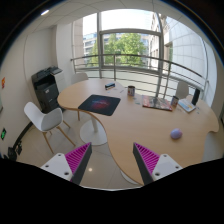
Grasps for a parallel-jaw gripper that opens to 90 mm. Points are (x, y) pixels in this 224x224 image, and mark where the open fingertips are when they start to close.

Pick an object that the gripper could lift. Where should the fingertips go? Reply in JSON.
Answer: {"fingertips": [[172, 130], [178, 139]]}

